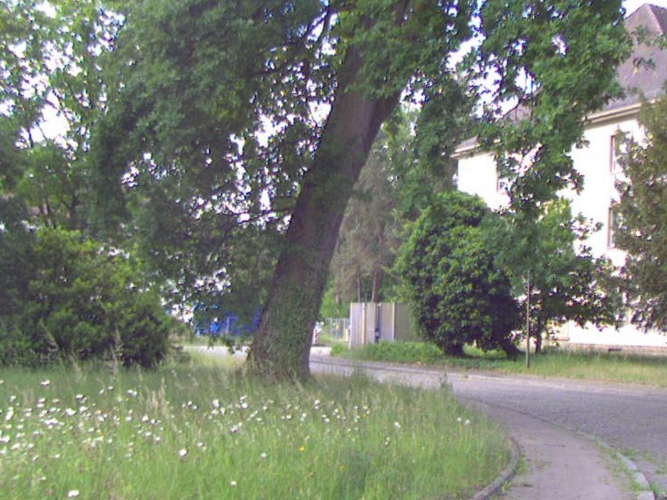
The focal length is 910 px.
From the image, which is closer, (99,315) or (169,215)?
(169,215)

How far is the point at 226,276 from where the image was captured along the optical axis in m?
20.4

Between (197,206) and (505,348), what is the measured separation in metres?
21.5

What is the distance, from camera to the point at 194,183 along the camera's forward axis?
17.7 m

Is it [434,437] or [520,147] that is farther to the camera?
[520,147]

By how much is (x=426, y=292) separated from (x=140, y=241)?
2089 cm

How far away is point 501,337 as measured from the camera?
3562 centimetres

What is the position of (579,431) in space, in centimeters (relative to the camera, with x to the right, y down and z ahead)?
(368, 264, 1384)

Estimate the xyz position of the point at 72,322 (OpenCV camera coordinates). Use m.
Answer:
(-7.58, 2.01, 25.61)

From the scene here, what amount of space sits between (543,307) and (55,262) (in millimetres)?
19885

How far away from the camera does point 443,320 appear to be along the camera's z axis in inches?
1414

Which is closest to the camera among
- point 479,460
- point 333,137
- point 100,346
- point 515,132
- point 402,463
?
point 402,463

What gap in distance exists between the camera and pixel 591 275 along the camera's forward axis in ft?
117

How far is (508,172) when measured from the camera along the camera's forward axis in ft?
37.0

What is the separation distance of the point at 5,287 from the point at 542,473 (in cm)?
1804

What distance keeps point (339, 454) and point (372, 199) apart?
9637mm

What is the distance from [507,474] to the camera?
347 inches

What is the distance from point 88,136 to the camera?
1437 centimetres

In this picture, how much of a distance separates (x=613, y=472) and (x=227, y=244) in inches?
465

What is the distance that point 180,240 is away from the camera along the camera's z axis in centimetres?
1889

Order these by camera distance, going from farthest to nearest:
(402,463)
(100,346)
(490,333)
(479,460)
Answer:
1. (490,333)
2. (100,346)
3. (479,460)
4. (402,463)

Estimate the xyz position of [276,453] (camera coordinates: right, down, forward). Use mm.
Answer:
(-466, 1561, 7127)

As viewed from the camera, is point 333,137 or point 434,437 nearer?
point 434,437
